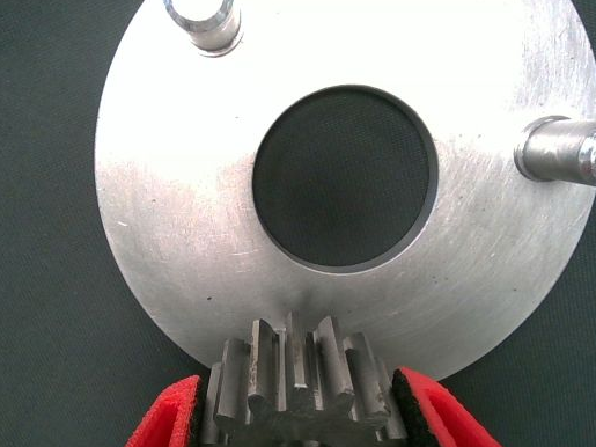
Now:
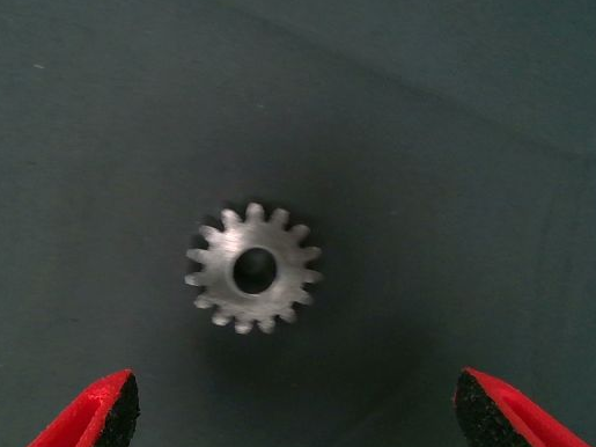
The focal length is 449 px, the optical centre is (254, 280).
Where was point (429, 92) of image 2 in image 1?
out of view
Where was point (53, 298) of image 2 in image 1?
out of view
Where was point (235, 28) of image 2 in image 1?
out of view
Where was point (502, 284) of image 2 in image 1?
out of view
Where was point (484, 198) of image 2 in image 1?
out of view
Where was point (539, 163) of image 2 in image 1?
out of view
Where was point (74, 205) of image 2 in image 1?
out of view
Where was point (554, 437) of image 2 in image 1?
on the gripper
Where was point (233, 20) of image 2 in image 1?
out of view
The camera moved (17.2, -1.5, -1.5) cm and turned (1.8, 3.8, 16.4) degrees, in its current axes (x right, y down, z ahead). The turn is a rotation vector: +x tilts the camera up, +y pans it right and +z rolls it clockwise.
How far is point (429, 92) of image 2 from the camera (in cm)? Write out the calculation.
In image 1: out of view, so can't triangulate
Estimated depth: about 15.6 cm
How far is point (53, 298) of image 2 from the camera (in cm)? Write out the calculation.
In image 1: out of view, so can't triangulate
Estimated depth: about 15.9 cm
